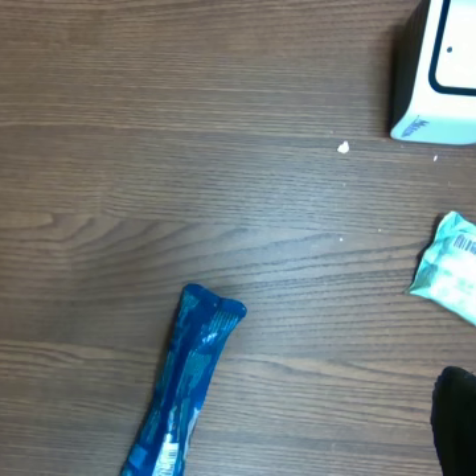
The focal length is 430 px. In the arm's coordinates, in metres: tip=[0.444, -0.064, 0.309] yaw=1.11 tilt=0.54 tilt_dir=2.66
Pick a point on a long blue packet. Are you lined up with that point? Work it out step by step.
Long blue packet: pixel (212, 315)
Spot straight below the gripper: (194, 306)
Gap right in the image ≈ 0.016 m
Gap up in the image ≈ -0.008 m
Image right, in the arm's axes = (cos(yaw), sin(yaw)) = (cos(1.11), sin(1.11)) = (0.445, 0.896)
Image up, in the arm's axes = (-sin(yaw), cos(yaw)) = (-0.896, 0.445)
Move = gap right × image right + gap up × image up = 0.016 × (0.445, 0.896) + (-0.008) × (-0.896, 0.445) = (0.014, 0.011) m
New position = tip + move = (0.444, -0.064) + (0.014, 0.011) = (0.458, -0.053) m
Distance to move = √(0.014² + 0.011²) = 0.018 m
Lined up (within 0.02 m)? 0.018 < 0.02, so yes
